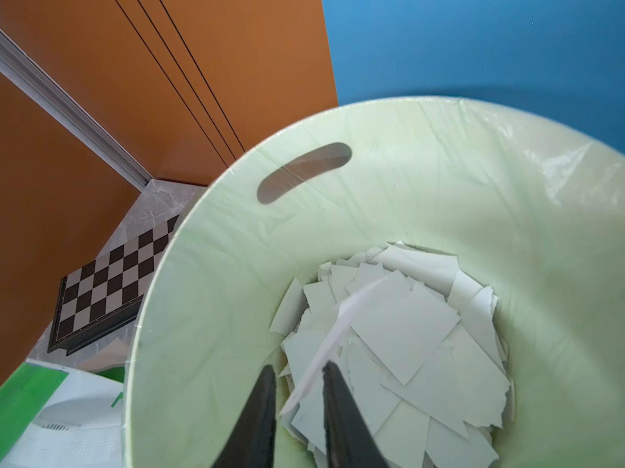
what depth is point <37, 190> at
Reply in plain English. The camera is 0.535 m from point <37, 190>.
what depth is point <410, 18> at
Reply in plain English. The camera is 0.251 m from point <410, 18>.
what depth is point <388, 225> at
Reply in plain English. The camera is 0.304 m from point <388, 225>.
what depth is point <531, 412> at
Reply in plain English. The camera is 0.201 m from point <531, 412>.
